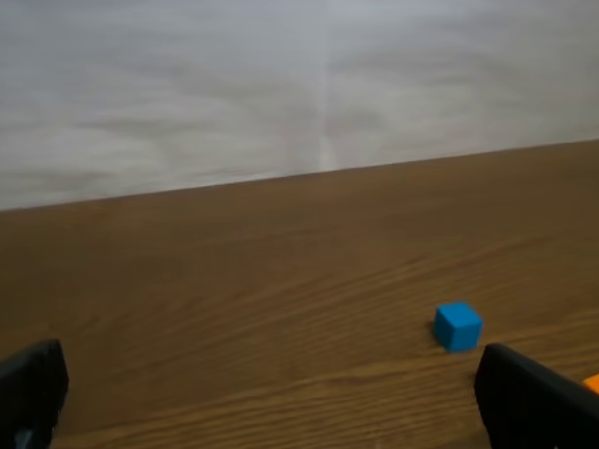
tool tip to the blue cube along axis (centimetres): 20.0
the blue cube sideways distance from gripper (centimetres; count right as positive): +13.9
